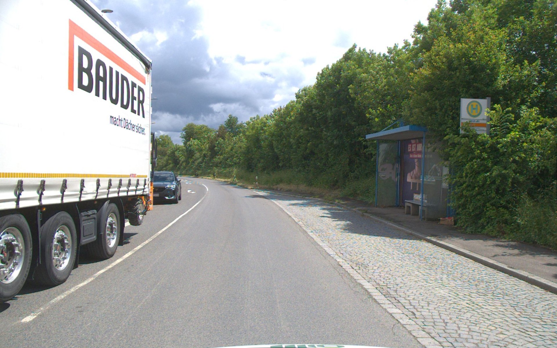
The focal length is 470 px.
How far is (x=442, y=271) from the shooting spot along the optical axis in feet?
24.9

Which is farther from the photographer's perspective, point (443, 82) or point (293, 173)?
point (293, 173)

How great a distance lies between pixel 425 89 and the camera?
14.9 meters

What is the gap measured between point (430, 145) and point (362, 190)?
447 inches

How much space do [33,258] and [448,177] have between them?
416 inches

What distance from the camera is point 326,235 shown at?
11.6 m

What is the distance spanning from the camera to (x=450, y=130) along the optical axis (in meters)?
13.3

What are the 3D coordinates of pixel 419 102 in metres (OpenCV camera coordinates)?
(4.01, -1.93, 13.80)

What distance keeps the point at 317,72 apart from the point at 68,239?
82.5ft

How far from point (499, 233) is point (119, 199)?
8806mm

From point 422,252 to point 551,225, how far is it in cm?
304

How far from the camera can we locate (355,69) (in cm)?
2704

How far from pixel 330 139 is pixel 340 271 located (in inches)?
867

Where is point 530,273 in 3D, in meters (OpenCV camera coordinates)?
(3.88, 1.54, 7.36)

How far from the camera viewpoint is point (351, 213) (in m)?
17.7

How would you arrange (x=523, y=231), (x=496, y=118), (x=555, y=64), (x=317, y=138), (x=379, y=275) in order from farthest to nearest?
(x=317, y=138) → (x=555, y=64) → (x=496, y=118) → (x=523, y=231) → (x=379, y=275)

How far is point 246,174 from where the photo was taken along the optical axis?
60.0 metres

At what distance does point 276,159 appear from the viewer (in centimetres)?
4867

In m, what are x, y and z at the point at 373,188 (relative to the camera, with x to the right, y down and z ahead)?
(4.60, 0.85, 23.86)

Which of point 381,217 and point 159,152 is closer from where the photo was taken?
point 159,152

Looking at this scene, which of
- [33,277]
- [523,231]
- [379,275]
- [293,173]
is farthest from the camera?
[293,173]

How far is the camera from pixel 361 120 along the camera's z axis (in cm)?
2787

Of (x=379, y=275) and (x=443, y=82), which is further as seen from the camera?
(x=443, y=82)
